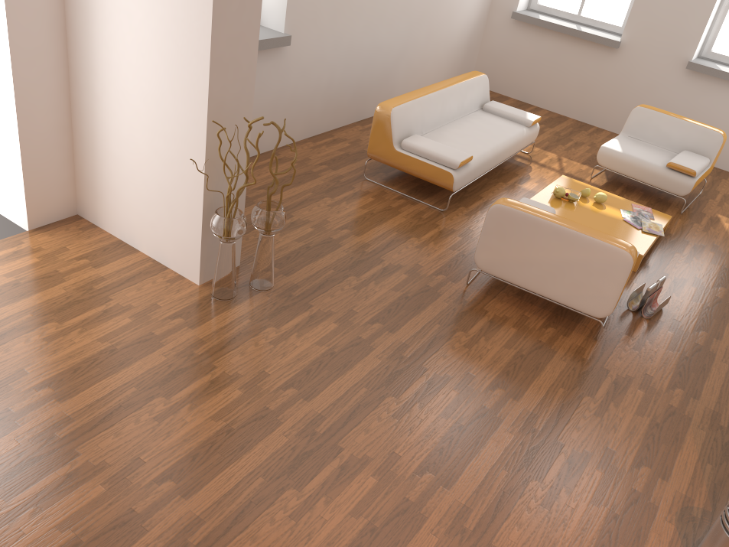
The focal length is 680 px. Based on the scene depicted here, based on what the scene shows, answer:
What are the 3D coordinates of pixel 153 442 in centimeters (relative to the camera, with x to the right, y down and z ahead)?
(-92, 74, 296)

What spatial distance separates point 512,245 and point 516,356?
0.71 meters

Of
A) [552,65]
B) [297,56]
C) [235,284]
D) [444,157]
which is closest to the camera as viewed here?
[235,284]

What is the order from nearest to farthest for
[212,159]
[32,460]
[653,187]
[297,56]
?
[32,460], [212,159], [297,56], [653,187]

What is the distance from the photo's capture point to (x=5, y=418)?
2930mm

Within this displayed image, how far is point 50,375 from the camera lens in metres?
3.19

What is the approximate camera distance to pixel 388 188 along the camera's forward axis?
5655 mm

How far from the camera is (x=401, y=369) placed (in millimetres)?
3677

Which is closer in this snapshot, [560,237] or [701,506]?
[701,506]

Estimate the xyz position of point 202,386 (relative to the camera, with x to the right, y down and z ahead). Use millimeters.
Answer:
(-791, 552, 3301)

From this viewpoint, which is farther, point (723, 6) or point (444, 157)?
point (723, 6)

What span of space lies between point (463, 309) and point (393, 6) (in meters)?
3.67

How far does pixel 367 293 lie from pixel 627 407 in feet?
5.38

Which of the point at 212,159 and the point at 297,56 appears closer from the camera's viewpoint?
the point at 212,159

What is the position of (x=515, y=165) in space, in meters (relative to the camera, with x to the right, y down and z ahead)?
(1.47, -1.05, 6.64)

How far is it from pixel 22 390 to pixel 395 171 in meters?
3.73

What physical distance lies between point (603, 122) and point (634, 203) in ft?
8.63

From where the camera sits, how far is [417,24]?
7143mm

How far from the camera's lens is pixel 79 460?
281 centimetres

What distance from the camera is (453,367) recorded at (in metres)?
3.77

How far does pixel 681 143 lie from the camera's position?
6614 millimetres

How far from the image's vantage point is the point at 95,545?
2497 millimetres

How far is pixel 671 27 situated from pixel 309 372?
6.22 metres
